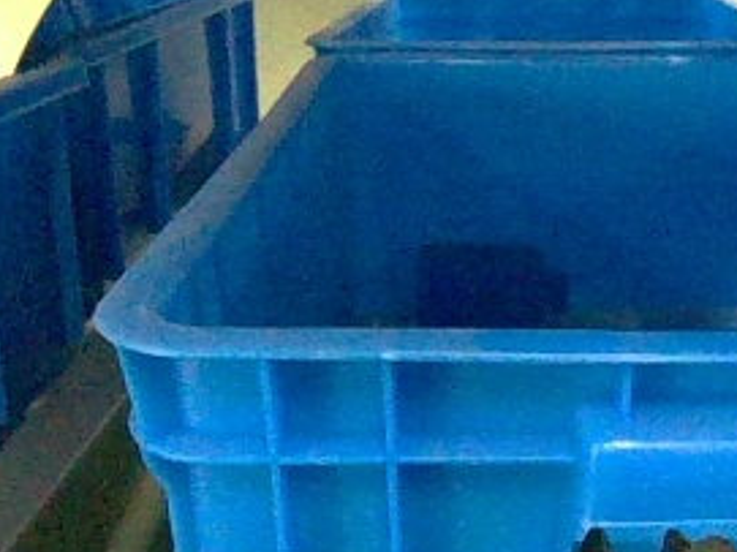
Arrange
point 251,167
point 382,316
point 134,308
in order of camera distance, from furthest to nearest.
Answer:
point 382,316 > point 251,167 > point 134,308

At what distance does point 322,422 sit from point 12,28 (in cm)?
40.9

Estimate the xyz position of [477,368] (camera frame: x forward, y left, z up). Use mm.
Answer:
(239, -24, -20)

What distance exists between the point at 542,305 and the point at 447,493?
0.429 meters

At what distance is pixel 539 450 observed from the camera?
24.3 centimetres

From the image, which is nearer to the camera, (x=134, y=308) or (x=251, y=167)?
(x=134, y=308)

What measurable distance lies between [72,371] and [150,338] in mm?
364

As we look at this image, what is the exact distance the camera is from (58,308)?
2.099ft

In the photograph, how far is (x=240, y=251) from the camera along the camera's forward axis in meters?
0.360

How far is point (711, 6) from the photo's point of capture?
0.987 m

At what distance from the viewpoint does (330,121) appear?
61.3 cm

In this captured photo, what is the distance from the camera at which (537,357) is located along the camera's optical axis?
0.756 feet

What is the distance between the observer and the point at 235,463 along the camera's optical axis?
25.0cm

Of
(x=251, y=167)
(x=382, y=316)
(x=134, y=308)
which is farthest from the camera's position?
(x=382, y=316)

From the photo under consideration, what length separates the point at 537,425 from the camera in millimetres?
244

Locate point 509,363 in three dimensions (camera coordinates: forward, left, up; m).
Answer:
(0.238, -0.031, -0.019)

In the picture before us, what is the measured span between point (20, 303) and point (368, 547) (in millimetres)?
373

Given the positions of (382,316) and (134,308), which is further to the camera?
(382,316)

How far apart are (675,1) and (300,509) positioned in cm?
87.4

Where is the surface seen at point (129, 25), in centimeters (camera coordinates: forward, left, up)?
(74.9, 15.0, 16.0)

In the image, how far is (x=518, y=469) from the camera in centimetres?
25.0

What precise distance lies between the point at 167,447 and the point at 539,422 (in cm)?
8.4
